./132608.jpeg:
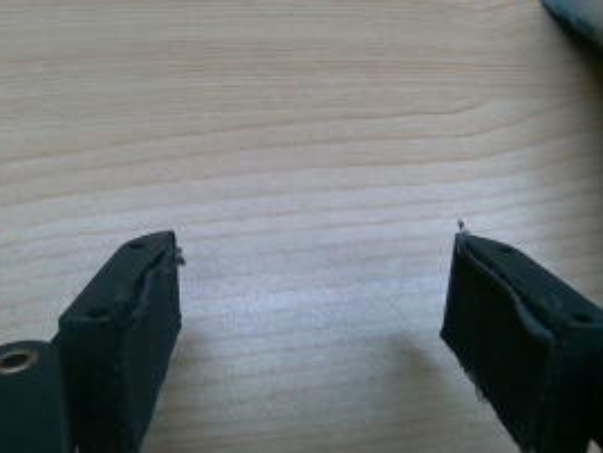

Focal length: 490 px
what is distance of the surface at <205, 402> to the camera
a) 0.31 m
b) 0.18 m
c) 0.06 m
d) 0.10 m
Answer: d
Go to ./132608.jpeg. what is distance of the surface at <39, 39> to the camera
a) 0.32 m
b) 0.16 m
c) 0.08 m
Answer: b
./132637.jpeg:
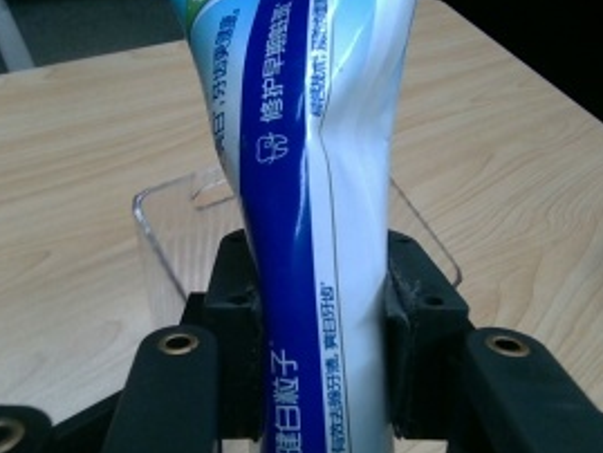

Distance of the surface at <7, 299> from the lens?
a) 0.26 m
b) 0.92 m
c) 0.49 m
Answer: a
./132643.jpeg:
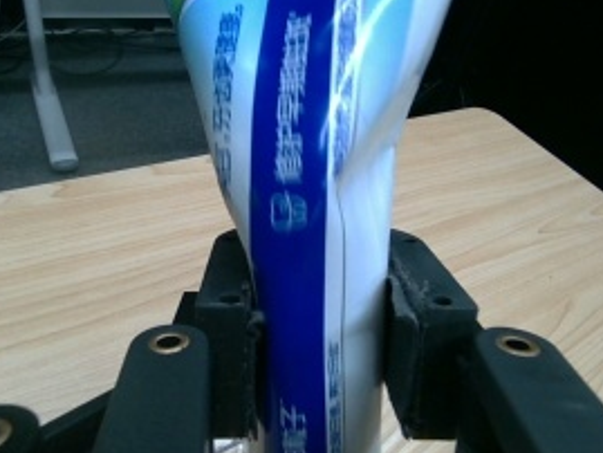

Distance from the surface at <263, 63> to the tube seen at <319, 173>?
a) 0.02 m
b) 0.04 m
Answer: a
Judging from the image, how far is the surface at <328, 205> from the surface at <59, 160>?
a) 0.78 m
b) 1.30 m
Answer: b
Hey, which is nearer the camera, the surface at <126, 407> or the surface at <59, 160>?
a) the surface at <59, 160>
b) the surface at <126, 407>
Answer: b
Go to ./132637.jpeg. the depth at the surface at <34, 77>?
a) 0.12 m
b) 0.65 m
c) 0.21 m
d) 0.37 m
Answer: d
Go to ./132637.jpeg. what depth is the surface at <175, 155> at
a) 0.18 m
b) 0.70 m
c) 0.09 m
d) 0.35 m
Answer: d
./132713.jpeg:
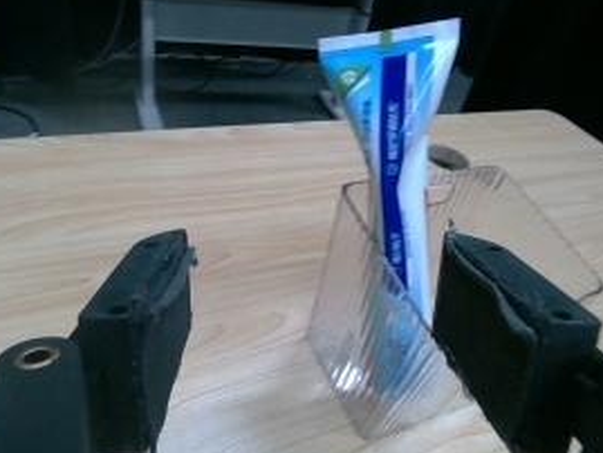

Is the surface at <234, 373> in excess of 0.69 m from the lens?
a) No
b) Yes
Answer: a
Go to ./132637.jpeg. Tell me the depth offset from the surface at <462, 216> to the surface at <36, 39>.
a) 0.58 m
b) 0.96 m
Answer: b
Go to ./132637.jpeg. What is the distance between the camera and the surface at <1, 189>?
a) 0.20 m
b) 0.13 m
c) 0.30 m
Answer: c
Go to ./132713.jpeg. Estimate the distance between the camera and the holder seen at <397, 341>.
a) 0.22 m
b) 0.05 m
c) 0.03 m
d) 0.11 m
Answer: a
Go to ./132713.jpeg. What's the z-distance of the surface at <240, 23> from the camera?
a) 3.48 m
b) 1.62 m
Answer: b
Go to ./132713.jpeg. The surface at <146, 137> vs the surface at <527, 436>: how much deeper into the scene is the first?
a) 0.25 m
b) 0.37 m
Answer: b
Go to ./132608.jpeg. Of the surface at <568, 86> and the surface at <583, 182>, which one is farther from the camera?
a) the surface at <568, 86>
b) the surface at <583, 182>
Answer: a
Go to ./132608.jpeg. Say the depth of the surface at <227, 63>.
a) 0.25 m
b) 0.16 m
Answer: b
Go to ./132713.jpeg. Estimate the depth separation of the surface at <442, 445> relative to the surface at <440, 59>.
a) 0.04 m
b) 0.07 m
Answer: b
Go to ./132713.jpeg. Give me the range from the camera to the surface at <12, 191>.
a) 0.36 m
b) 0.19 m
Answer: a
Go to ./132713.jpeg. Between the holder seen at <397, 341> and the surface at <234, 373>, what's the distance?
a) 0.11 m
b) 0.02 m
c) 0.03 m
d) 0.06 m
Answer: a
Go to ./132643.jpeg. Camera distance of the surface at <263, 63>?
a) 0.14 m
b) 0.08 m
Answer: b
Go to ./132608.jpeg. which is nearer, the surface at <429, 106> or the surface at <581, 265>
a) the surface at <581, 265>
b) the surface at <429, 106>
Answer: a
